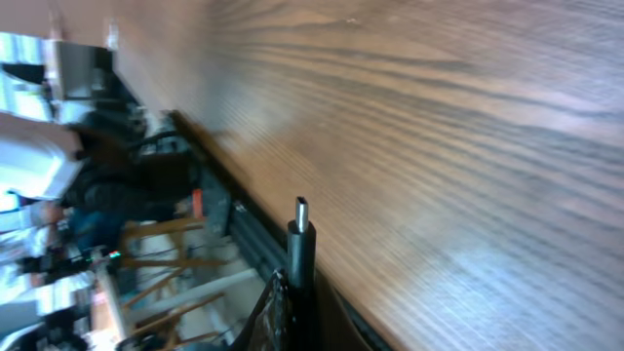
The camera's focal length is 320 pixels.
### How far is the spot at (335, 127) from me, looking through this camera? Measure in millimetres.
approximately 261 mm

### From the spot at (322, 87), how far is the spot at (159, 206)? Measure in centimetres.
approximately 25.0 cm

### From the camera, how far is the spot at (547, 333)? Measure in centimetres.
approximately 16.5 cm

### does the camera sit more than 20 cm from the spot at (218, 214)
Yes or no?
yes

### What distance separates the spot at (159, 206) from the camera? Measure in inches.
approximately 15.0 in

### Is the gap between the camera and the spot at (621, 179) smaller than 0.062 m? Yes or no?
no

